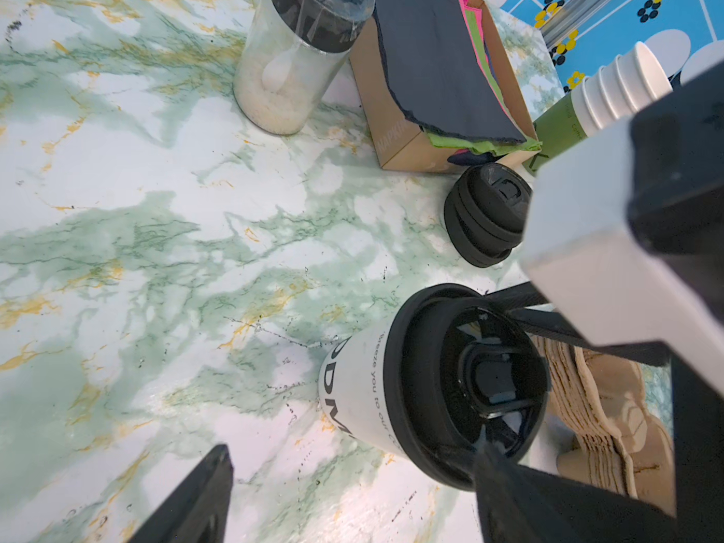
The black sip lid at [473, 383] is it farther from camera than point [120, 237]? no
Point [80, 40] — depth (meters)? About 0.216 m.
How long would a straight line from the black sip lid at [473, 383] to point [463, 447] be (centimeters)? It's about 2.5 cm.
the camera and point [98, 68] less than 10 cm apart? no
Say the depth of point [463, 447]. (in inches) It's 5.7 in away.
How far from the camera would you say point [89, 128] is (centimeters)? I'd say 20.6 cm.
